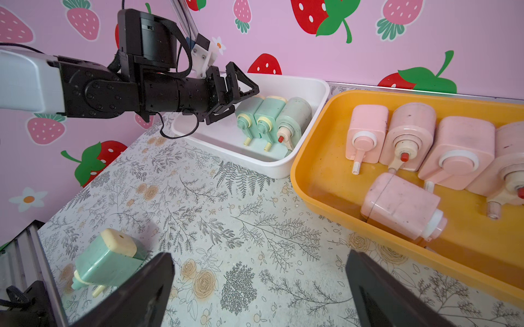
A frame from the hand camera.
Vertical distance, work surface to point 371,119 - 8.3 cm
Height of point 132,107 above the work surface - 20.8 cm
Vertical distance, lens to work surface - 31.4 cm
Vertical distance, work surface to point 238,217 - 0.0 cm
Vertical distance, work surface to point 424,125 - 9.1 cm
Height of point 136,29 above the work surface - 27.4 cm
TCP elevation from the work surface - 21.2 cm
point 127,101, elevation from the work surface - 21.8 cm
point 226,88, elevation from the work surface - 15.4 cm
